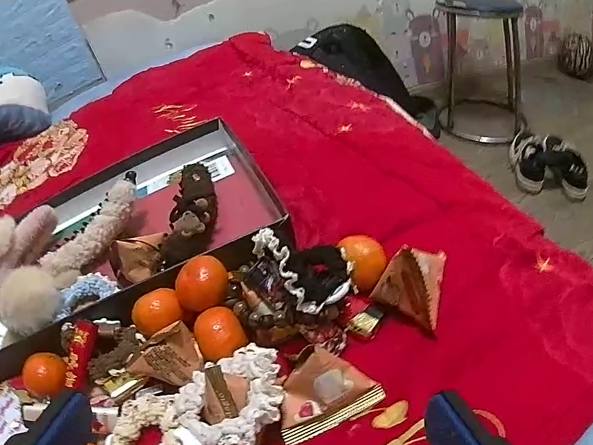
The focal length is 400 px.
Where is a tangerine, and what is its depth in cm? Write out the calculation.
Position in the image: (219, 332)
Edges: (196, 342), (239, 322)
Span in the image = √((239 - 196)² + (342 - 322)²) = 47 px
Physical span ≈ 3.0 cm
Depth = focal length × physical span / span in the image = 400 × 3.0 / 47 = 25.5 cm
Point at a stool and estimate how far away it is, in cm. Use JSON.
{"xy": [480, 6], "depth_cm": 82.8}
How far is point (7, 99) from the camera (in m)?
0.662
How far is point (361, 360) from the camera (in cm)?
23.7
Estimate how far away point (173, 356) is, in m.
0.234
